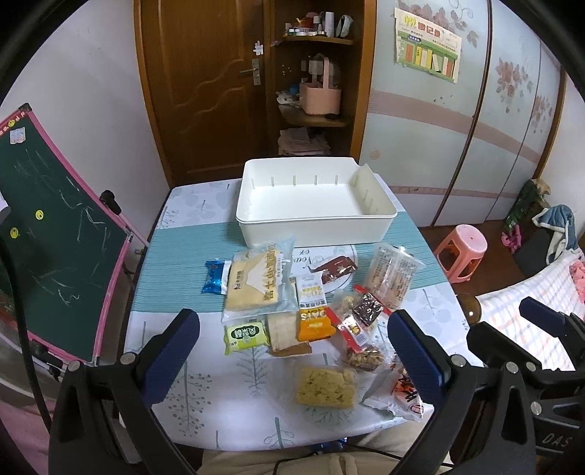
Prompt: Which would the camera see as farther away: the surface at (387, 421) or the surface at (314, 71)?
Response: It would be the surface at (314, 71).

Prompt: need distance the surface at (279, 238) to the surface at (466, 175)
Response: Looks like 58.1 inches.

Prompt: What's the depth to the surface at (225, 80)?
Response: Roughly 44.1 inches from the viewpoint.

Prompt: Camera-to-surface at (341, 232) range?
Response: 17.0 inches from the camera.

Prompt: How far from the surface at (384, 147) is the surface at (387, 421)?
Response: approx 43.7 inches

